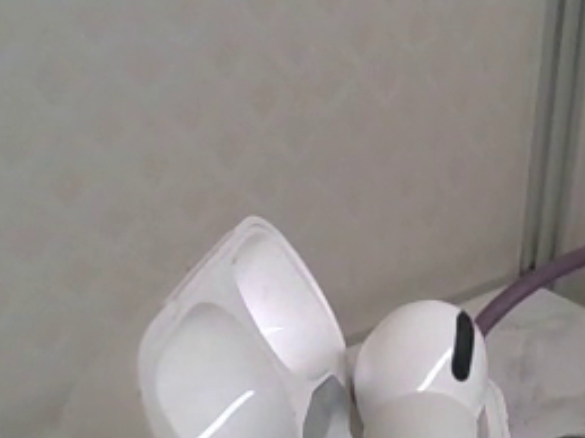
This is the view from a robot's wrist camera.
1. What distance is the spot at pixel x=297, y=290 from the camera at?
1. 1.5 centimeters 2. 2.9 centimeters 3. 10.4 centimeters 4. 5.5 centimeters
3. 10.4 centimeters
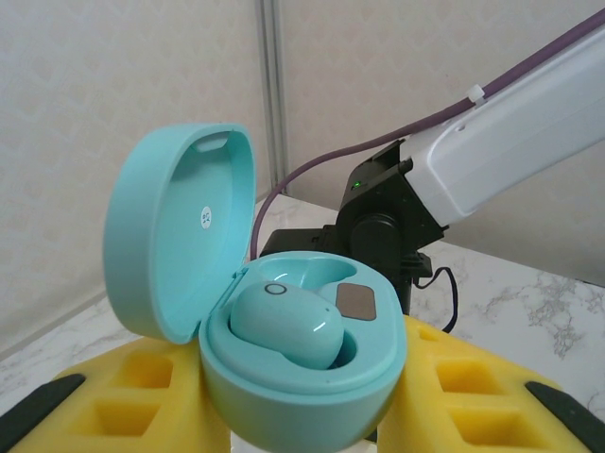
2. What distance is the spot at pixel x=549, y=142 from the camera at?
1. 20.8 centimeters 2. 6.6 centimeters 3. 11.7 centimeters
1. 20.8 centimeters
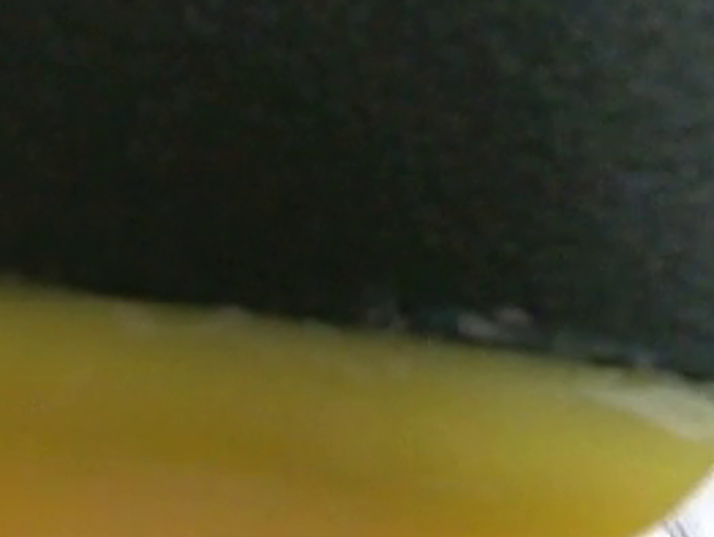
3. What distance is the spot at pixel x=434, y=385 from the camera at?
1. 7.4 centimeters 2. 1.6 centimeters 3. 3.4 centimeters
3. 3.4 centimeters
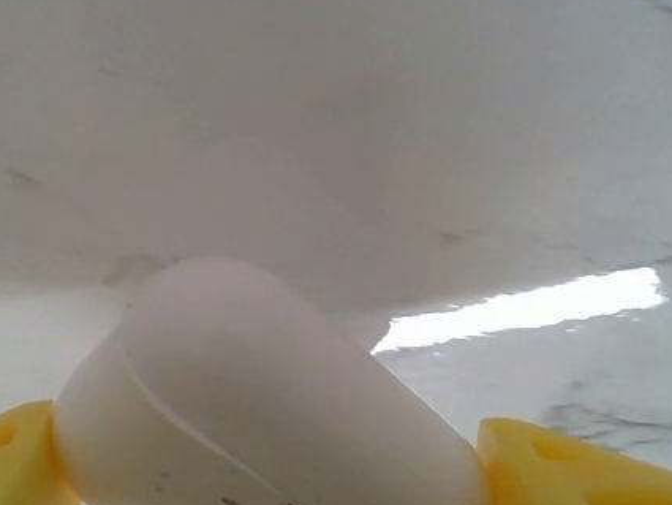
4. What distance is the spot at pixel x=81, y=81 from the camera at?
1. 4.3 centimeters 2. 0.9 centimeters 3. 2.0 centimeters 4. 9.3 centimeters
4. 9.3 centimeters
